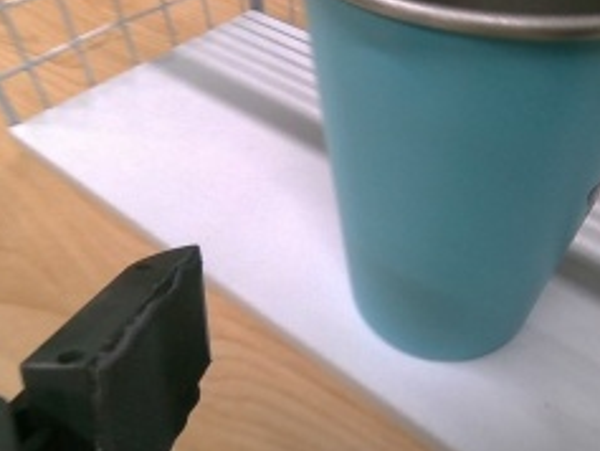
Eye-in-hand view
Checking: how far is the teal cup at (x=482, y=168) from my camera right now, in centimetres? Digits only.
10.5
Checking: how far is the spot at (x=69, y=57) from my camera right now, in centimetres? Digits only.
33.5
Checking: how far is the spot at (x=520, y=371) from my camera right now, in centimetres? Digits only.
16.3
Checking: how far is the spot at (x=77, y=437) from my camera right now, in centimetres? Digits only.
6.6
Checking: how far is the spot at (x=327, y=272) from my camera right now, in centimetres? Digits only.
19.7
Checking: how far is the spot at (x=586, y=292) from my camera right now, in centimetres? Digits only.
18.0
